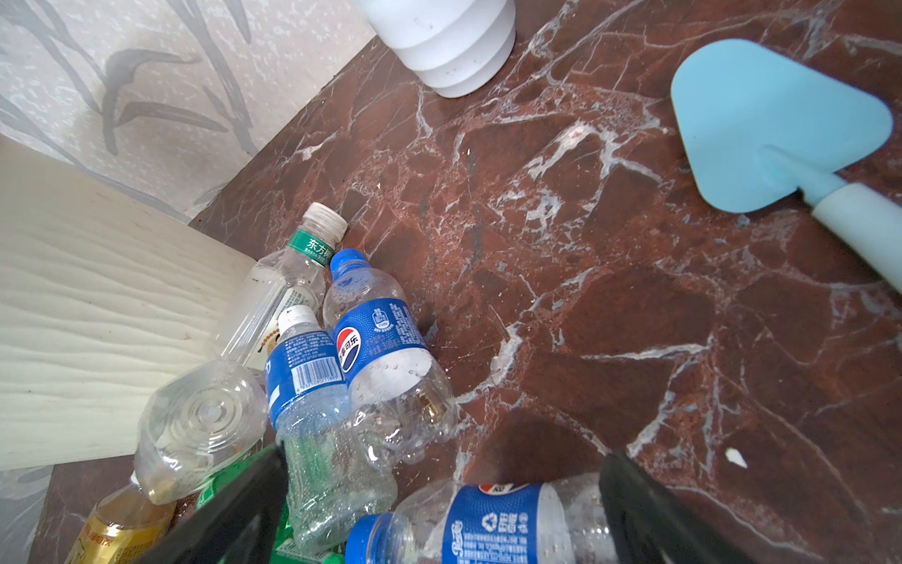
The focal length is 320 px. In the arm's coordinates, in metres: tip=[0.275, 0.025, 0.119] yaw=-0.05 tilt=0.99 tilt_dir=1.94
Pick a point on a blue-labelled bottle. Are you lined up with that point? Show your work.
Blue-labelled bottle: pixel (488, 522)
Where the gripper would land if it went straight down: (538, 447)
Offset right in the picture ≈ -0.009 m
Offset up in the picture ≈ -0.023 m
Picture right, in the arm's axes = (cos(yaw), sin(yaw)) = (cos(-0.05), sin(-0.05)) = (0.999, -0.050)
Picture up, in the arm's axes = (-sin(yaw), cos(yaw)) = (0.050, 0.999)
Move = offset right × picture right + offset up × picture up = -0.009 × (0.999, -0.050) + (-0.023) × (0.050, 0.999) = (-0.010, -0.023) m
New position = tip + move = (0.275, 0.025) + (-0.010, -0.023) = (0.265, 0.002) m
Distance to move = √((-0.010)² + (-0.023)²) = 0.025 m
Lined up (within 0.02 m)? 0.025 ≥ 0.02, so no
